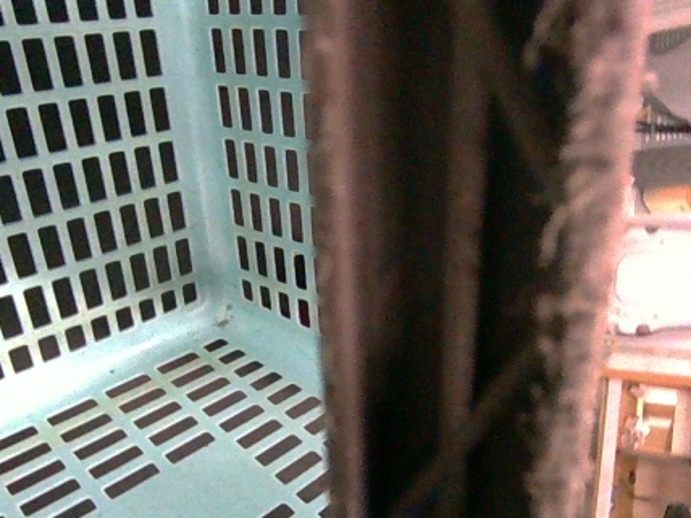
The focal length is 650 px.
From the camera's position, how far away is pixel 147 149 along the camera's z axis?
329 mm

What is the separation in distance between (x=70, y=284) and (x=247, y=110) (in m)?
0.121

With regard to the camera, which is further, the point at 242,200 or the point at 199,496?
the point at 242,200

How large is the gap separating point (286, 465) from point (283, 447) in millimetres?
11

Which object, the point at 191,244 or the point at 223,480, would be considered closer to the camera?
the point at 223,480

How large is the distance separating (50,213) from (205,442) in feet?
0.419

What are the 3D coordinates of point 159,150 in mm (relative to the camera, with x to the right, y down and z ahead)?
(-93, -54, 333)

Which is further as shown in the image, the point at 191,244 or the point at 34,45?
the point at 191,244

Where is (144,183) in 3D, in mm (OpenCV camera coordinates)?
(-101, -38, 333)

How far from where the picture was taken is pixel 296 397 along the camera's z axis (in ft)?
1.058

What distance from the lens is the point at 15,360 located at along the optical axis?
0.311m

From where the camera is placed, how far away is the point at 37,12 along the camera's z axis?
27.9 centimetres

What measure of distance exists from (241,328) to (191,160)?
3.79 inches

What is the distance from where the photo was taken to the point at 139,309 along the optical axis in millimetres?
350

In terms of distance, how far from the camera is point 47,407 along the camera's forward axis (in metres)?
0.323

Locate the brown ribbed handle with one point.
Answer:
(351, 309)

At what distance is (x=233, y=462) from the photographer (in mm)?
287

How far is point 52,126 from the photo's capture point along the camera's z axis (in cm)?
29.5
